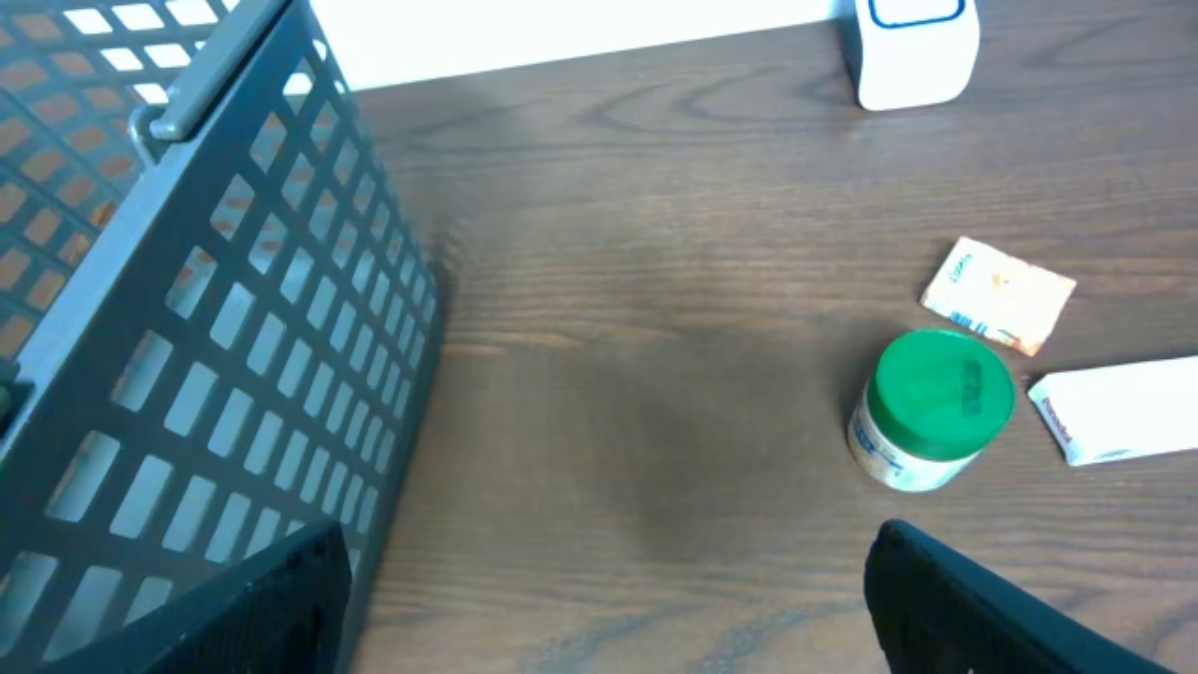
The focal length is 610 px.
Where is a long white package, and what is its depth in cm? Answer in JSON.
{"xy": [1116, 410], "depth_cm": 34.5}
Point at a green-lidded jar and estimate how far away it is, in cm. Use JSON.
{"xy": [933, 410], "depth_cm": 30.3}
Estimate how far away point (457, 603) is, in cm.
37.4
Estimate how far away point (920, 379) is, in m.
0.31
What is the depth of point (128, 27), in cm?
34.0
